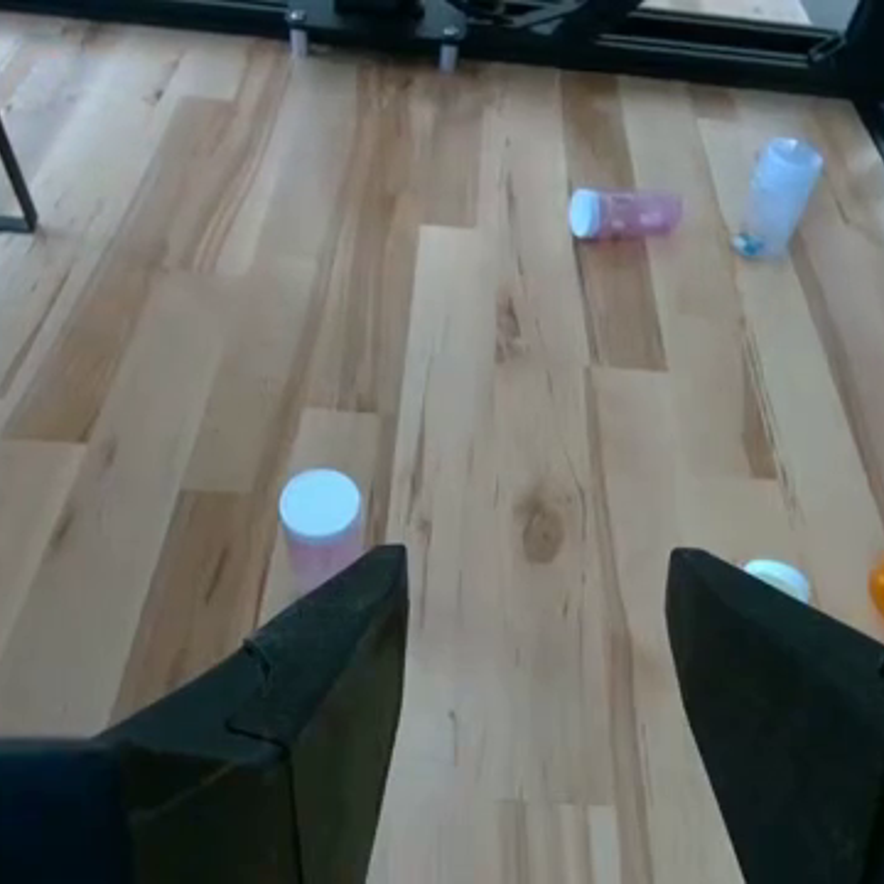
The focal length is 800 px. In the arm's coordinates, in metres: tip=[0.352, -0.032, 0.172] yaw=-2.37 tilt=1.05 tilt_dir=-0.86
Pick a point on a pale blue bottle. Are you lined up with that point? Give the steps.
Pale blue bottle: at (777, 192)
Spot straight below the gripper: (461, 882)
Gap right in the image ≈ 0.166 m
Gap up in the image ≈ 0.330 m
Image right, in the arm's axes = (cos(yaw), sin(yaw)) = (cos(-2.37), sin(-2.37)) = (-0.717, -0.697)
Image up, in the arm's axes = (-sin(yaw), cos(yaw)) = (0.697, -0.717)
Move = gap right × image right + gap up × image up = 0.166 × (-0.717, -0.697) + 0.330 × (0.697, -0.717) = (0.111, -0.352) m
Goal = tip + move = (0.352, -0.032) + (0.111, -0.352) = (0.463, -0.384) m
Length of the move = √(0.111² + (-0.352)²) = 0.369 m
Lined up (within 0.02 m)? 0.369 ≥ 0.02, so no
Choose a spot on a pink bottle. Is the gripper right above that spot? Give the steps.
Pink bottle: at (320, 519)
Spot straight below the gripper: (461, 882)
Gap right in the image ≈ -0.051 m
Gap up in the image ≈ 0.093 m
Image right, in the arm's axes = (cos(yaw), sin(yaw)) = (cos(-2.37), sin(-2.37)) = (-0.717, -0.697)
Image up, in the arm's axes = (-sin(yaw), cos(yaw)) = (0.697, -0.717)
Move = gap right × image right + gap up × image up = -0.051 × (-0.717, -0.697) + 0.093 × (0.697, -0.717) = (0.101, -0.031) m
Goal = tip + move = (0.352, -0.032) + (0.101, -0.031) = (0.453, -0.063) m
Length of the move = √(0.101² + (-0.031)²) = 0.106 m
Lined up (within 0.02 m)? 0.106 ≥ 0.02, so no
